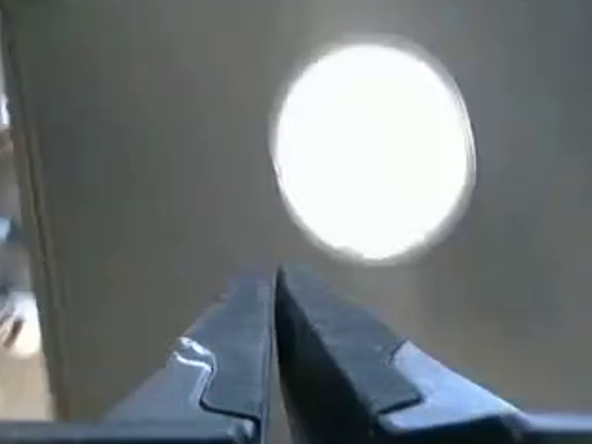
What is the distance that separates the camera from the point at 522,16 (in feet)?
0.942

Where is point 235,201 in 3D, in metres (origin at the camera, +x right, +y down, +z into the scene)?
(-0.032, -0.011, 0.319)

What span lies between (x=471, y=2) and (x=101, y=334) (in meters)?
0.254

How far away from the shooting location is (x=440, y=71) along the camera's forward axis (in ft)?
0.970

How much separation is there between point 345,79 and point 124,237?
14.4 centimetres

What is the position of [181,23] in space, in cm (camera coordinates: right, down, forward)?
(-6.2, -10.6, 32.2)

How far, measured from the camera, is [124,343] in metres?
0.334

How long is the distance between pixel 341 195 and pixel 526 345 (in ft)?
0.349

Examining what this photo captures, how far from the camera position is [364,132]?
0.304 metres

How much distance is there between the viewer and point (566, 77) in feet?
0.933

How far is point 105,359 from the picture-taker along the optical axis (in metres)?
0.336

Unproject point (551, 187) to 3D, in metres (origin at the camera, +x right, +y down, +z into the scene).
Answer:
(0.112, -0.016, 0.287)

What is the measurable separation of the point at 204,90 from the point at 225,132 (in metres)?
0.025

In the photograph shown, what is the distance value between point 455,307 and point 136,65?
0.675 feet

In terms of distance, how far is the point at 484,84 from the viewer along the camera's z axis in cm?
29.1

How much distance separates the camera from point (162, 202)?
1.074ft

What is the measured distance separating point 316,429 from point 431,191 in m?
0.231

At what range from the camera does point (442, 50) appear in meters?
0.295

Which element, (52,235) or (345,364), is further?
(52,235)

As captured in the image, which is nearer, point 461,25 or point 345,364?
point 345,364

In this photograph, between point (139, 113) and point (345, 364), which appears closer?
point (345, 364)
